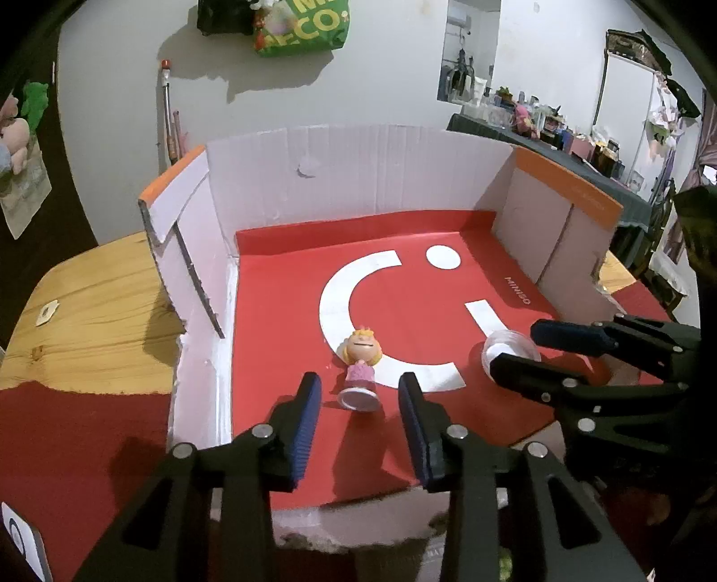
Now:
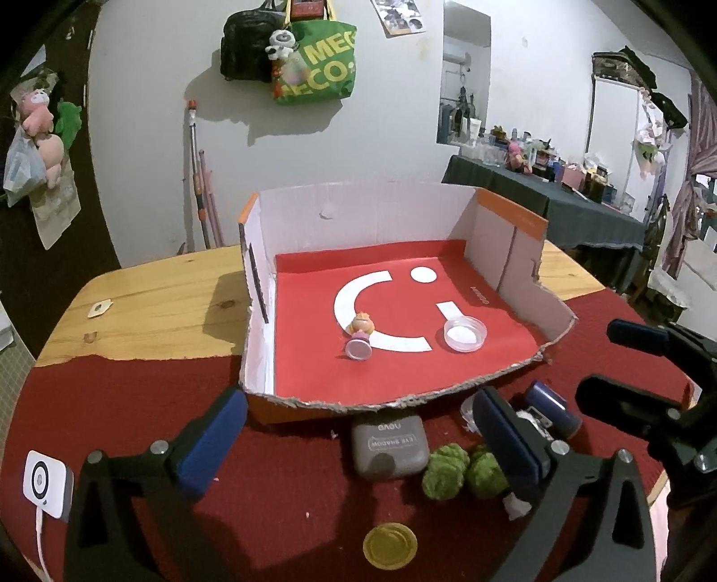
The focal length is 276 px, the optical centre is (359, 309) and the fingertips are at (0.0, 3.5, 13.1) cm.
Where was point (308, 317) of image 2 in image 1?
[282, 325]
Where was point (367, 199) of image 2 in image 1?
[366, 148]
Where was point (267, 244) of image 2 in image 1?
[222, 216]
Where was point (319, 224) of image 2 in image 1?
[296, 186]
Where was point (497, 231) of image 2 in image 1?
[543, 206]
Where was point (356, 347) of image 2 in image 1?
[356, 398]
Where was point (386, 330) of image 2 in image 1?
[398, 352]
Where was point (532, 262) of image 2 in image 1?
[593, 256]
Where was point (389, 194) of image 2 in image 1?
[395, 143]
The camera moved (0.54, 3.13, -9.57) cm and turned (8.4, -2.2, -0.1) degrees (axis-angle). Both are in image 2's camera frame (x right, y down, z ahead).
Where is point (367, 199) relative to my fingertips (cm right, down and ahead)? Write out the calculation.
Match in image 1: (366, 148)
Lens distortion: too large to triangulate
Estimated depth ≈ 30.4 cm
Right of the camera ≈ 0.9 cm
Down from the camera ≈ -12.9 cm
Offset = (right, down, depth) - fingertips = (0.9, -12.9, 30.4) - (0.0, 3.5, 13.1) = (0.9, -16.4, 17.3) cm
If I closed now, would that point be between the fingertips? no
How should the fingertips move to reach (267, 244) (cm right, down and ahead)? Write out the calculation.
Match in image 1: (222, 216)
Lens distortion: too large to triangulate
Estimated depth ≈ 30.2 cm
Right of the camera ≈ -10.7 cm
Down from the camera ≈ -7.6 cm
Offset = (right, down, depth) - fingertips = (-10.7, -7.6, 30.2) - (0.0, 3.5, 13.1) = (-10.7, -11.1, 17.1) cm
If I closed now, would that point be between the fingertips? no
